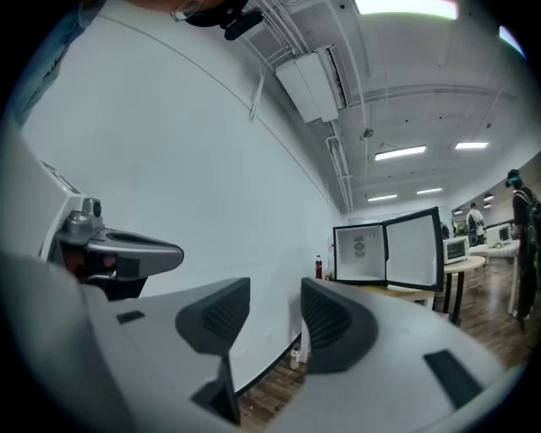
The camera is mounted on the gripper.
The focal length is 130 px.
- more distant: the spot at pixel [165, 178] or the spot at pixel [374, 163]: the spot at pixel [374, 163]
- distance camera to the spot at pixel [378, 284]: 75 cm
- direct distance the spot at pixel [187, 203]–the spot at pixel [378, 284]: 135 cm
